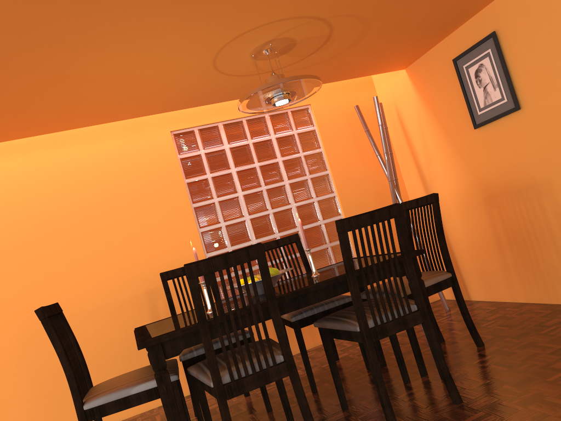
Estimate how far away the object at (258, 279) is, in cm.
225.9
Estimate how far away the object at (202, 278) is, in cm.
210.3
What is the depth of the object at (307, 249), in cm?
236.1
